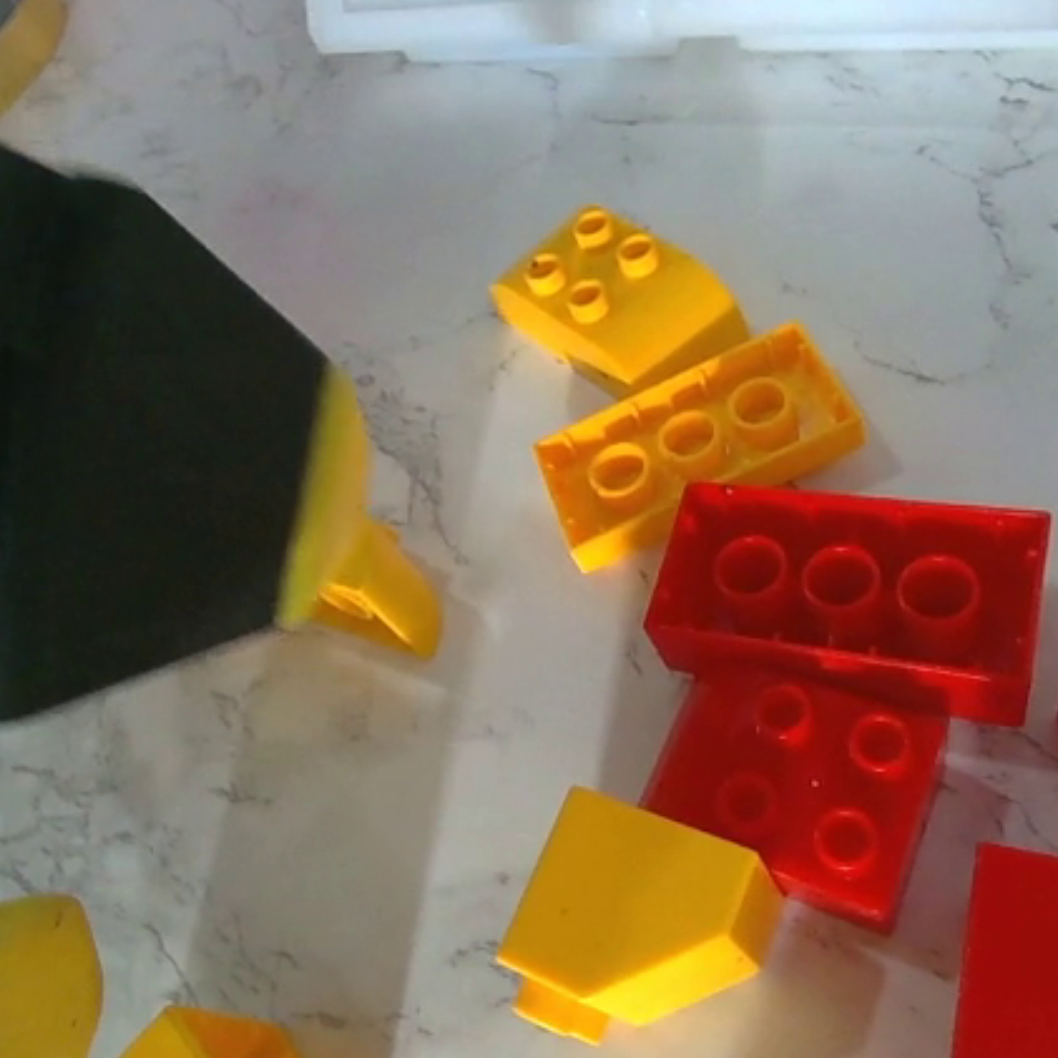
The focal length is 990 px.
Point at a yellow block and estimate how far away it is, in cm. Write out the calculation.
Location: (604, 295)
Edges: (578, 371), (665, 244)
Span in the image = √((665 - 578)² + (371 - 244)²) = 154 px
True span ≈ 3.5 cm
Distance from the camera = focal length × true span / span in the image = 990 × 3.5 / 154 = 22.5 cm
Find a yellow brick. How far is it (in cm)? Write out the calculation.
Location: (760, 415)
Edges: (556, 510), (837, 380)
Span in the image = √((837 - 556)² + (510 - 380)²) = 310 px
True span ≈ 6.3 cm
Distance from the camera = focal length × true span / span in the image = 990 × 6.3 / 310 = 20.1 cm
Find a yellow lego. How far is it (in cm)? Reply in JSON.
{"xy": [647, 916], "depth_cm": 14.2}
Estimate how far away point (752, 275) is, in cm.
24.1
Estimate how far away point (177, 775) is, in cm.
22.2
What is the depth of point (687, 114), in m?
0.279
